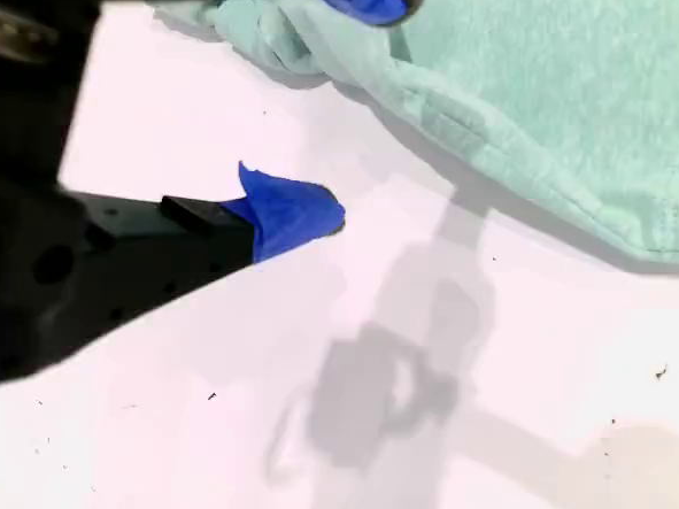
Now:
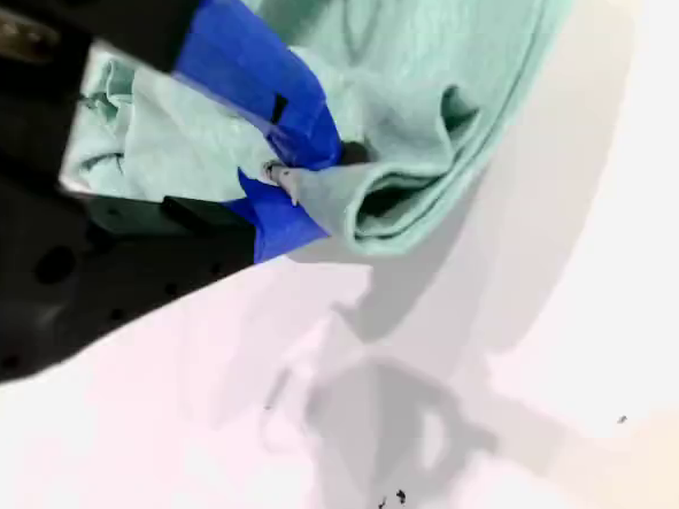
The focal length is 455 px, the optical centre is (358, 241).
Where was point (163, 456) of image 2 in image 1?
[295, 347]
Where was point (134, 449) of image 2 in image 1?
[257, 334]
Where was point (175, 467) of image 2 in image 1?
[309, 360]
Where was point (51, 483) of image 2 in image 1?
[141, 353]
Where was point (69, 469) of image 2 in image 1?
[166, 342]
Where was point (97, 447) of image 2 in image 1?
[206, 324]
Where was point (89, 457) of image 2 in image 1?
[193, 334]
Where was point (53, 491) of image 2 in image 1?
[142, 361]
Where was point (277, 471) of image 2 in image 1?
[454, 386]
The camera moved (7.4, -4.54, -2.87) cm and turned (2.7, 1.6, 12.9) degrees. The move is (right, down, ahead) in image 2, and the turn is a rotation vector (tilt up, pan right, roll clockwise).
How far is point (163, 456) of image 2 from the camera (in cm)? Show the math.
Match in image 1: (295, 347)
Lens distortion: small
Corrected for the turn = (295, 347) rotated by (-2.7, -1.6, -12.9) degrees = (309, 383)
Shift in x = 309 − 163 = 146 px
Pixels from centre = 309 − 358 = -49 px
Depth = (focal length × move right − pixels from centre × move ahead) ÷ shift = (455 × 7.4 − (-49) × (-2.87)) ÷ 146 = (3367 − 140.63) ÷ 146 = 3226.37 ÷ 146 = 22.1 cm
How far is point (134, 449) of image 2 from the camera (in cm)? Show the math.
Match in image 1: (257, 334)
Lens distortion: small
Corrected for the turn = (257, 334) rotated by (-2.7, -1.6, -12.9) degrees = (269, 379)
Shift in x = 269 − 134 = 135 px
Pixels from centre = 269 − 358 = -89 px
Depth = (focal length × move right − pixels from centre × move ahead) ÷ shift = (455 × 7.4 − (-89) × (-2.87)) ÷ 135 = (3367 − 255.43) ÷ 135 = 3111.57 ÷ 135 = 23.0 cm
